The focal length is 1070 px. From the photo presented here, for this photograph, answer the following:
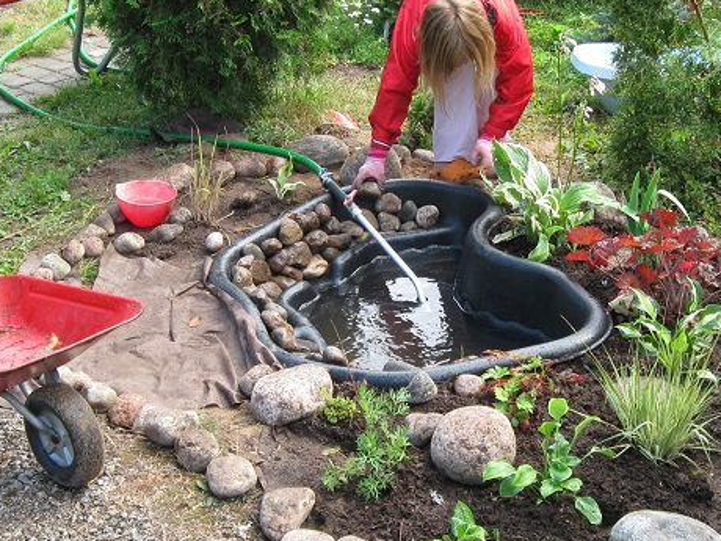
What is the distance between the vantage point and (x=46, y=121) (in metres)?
5.94

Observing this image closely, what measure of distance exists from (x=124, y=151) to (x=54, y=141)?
0.39 metres

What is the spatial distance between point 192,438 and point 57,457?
16.3 inches

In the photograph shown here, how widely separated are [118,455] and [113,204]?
1706 millimetres

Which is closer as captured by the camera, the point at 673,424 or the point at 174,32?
the point at 673,424

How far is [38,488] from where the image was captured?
3.40 meters

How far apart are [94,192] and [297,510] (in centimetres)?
253

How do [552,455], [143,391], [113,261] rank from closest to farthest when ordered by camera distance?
[552,455] → [143,391] → [113,261]

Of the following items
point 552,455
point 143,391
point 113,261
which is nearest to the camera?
point 552,455

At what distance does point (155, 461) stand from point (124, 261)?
4.41ft

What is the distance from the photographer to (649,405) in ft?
10.7

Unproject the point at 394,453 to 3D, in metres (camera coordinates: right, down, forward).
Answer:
(0.10, 0.56, 3.31)

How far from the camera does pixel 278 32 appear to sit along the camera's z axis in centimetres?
538

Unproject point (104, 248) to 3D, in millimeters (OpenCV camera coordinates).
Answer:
(-1103, -95, 4712)

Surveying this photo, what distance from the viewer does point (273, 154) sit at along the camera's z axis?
5.36m

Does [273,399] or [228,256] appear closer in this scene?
[273,399]

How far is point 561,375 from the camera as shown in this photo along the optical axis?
365 centimetres

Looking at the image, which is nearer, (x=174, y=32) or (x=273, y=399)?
(x=273, y=399)

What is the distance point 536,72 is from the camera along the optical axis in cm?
641

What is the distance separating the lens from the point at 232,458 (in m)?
3.40

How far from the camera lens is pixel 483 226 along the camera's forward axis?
447cm

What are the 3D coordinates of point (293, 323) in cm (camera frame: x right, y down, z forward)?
(-26, 21, 432)

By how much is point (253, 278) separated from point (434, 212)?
0.93 m
